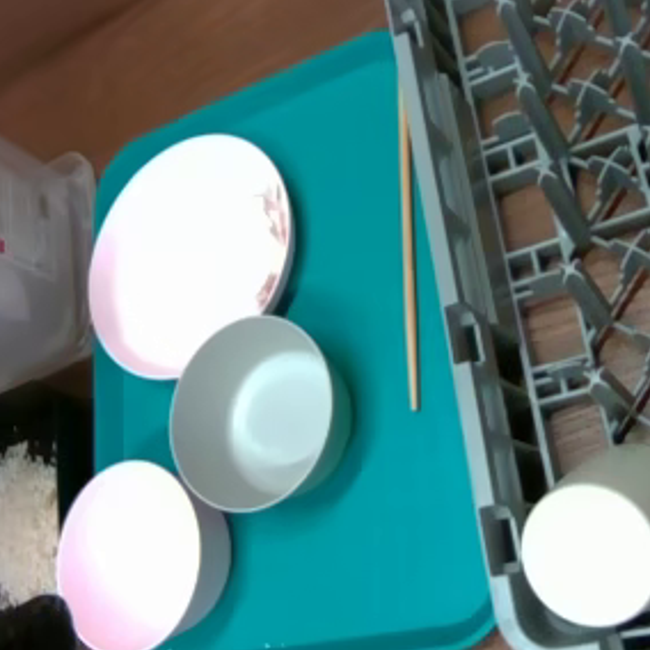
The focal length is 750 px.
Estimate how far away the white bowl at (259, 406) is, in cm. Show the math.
Real size ≈ 11.2 cm
Edge pixels: (179, 469), (328, 366)
Apparent size = √((328 − 179)² + (469 − 366)²) = 181 px
Depth = focal length × real size ÷ apparent size = 750 × 11.2 ÷ 181 = 46.4 cm
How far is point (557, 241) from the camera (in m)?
0.424
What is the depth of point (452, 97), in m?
0.435
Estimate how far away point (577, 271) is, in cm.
34.3
